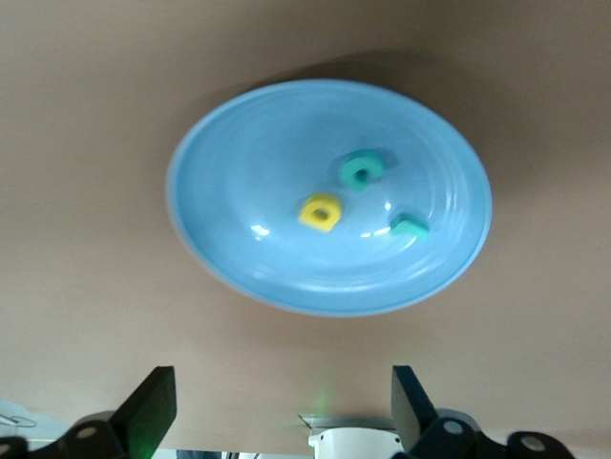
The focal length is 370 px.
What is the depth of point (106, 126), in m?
0.23
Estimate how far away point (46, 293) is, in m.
0.38
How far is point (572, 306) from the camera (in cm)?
30.9
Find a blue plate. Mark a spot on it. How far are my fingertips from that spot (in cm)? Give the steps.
Where the fingertips would meet: pixel (285, 373), depth ≈ 16.4 cm
Blue plate: pixel (239, 192), depth ≈ 24.2 cm
Forward = object depth − fingertip depth = 24.2 − 16.4 = 7.8 cm
Right of the fingertips ≈ -3.5 cm
Down from the fingertips ≈ -8.9 cm
Straight-line distance = √(forward² + right² + down²) = √(7.8² + (-3.5)² + (-8.9)²) = 12.3 cm
